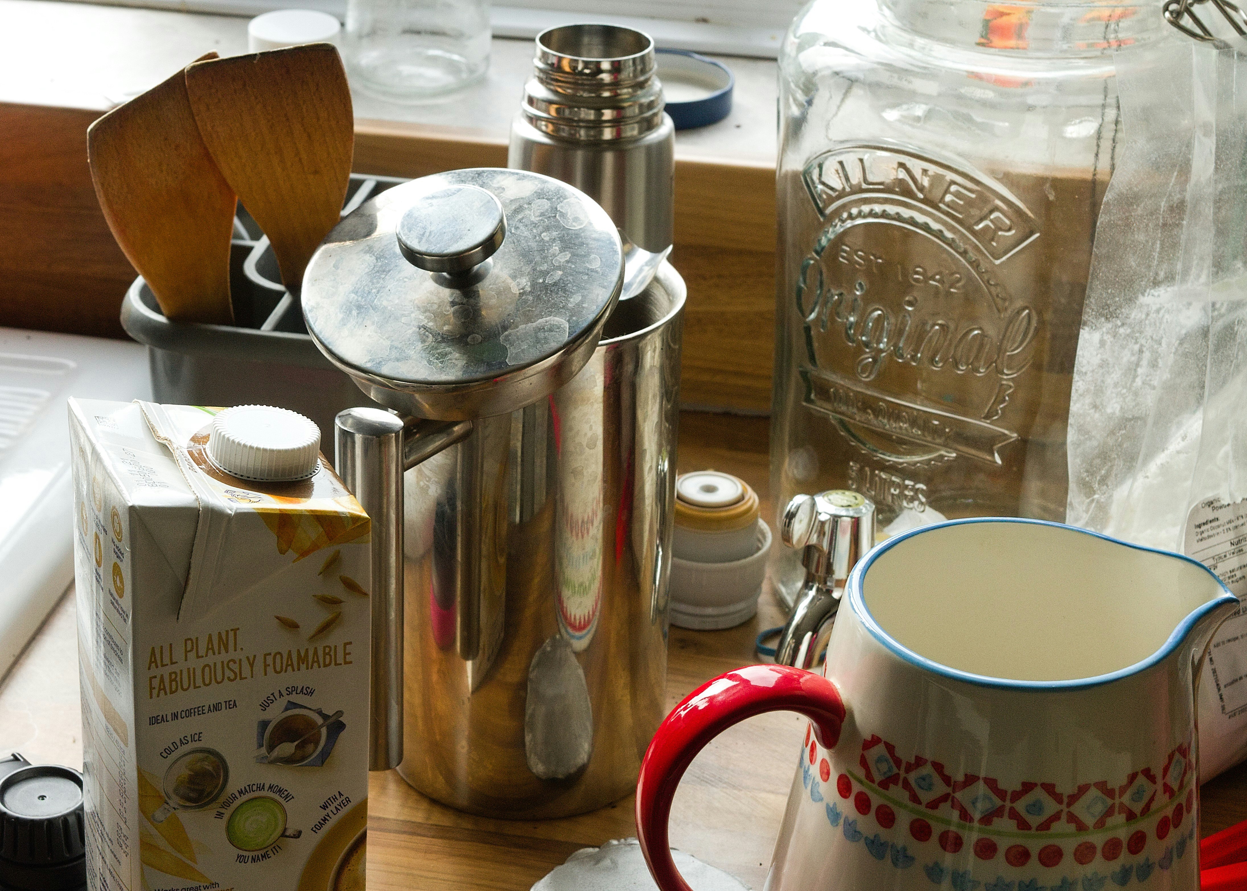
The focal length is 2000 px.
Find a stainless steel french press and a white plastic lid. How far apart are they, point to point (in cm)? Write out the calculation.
Stainless steel french press: at (506, 483), depth ≈ 69.8 cm
White plastic lid: at (265, 443), depth ≈ 61.1 cm
Gap across the image ≈ 7.0 cm
Depth gap = 69.8 - 61.1 = 8.7 cm
Distance = sqrt(gap across the image^2 + depth gap^2) = sqrt(7.0^2 + 8.7^2) = 11.2 cm
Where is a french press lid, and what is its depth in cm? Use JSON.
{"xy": [464, 292], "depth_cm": 65.5}
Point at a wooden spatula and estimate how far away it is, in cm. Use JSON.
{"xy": [166, 200], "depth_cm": 79.6}
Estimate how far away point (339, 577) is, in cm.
60.2
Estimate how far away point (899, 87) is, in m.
0.829
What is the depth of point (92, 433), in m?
0.614
